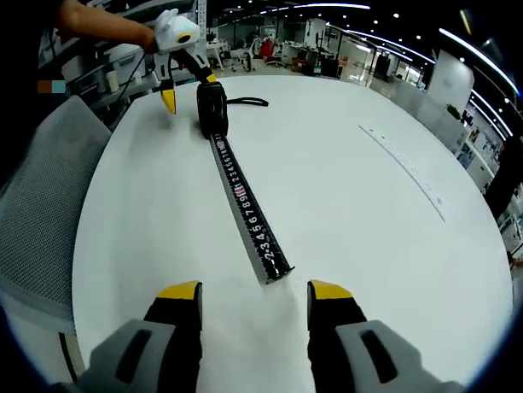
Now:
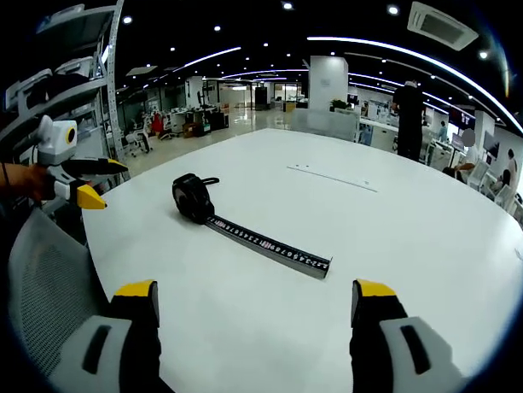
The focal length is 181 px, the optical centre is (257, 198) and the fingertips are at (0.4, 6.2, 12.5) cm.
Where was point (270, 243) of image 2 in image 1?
[246, 192]
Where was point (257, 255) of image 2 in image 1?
[223, 197]
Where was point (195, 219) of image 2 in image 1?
[204, 130]
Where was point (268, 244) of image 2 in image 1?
[241, 192]
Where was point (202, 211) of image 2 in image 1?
[212, 124]
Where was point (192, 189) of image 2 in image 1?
[215, 96]
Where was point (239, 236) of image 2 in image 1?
[224, 165]
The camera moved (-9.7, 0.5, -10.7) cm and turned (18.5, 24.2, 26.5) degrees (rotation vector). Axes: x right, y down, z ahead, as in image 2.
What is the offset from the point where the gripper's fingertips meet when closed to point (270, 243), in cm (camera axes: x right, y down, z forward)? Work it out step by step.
Match in image 1: (246, 192)
Lens distortion: small
Corrected for the turn = (246, 192) rotated by (-18.5, -24.2, -26.5) degrees = (175, 280)
Parallax in x = 175 - 270 = -95 px
Pixels from centre = 175 - 257 = -82 px
Depth = (focal length · move right - pixels from centre · move ahead) / parallax = (181 · (-9.7) - (-82) · (-10.7)) / (-95) = (-1755.7 - 877.4) / (-95) = -2633.1 / (-95) = 27.7 cm
Right of the camera = (x - centre x) · depth / focal length = (270 - 257) · 27.7 / 181 = 2.0 cm
Down from the camera = (y - centre y) · depth / focal length = (243 - 198) · 27.7 / 181 = 6.9 cm
Offset = (right, down, depth) - fingertips = (2.0, 6.9, 27.7) - (0.4, 6.2, 12.5) = (1.6, 0.7, 15.2) cm
Between the fingers? no
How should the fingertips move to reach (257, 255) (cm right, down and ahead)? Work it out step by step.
Match in image 1: (223, 197)
Lens distortion: small
Corrected for the turn = (223, 197) rotated by (-18.5, -24.2, -26.5) degrees = (147, 303)
Parallax in x = 147 - 257 = -110 px
Pixels from centre = 147 - 257 = -110 px
Depth = (focal length · move right - pixels from centre · move ahead) / parallax = (181 · (-9.7) - (-110) · (-10.7)) / (-110) = (-1755.7 - 1177) / (-110) = -2932.7 / (-110) = 26.7 cm
Right of the camera ≈ 0.0 cm
Down from the camera ≈ 8.8 cm
Offset = (right, down, depth) - fingertips = (0.0, 8.8, 26.7) - (0.4, 6.2, 12.5) = (-0.4, 2.6, 14.2) cm
Between the fingers? no
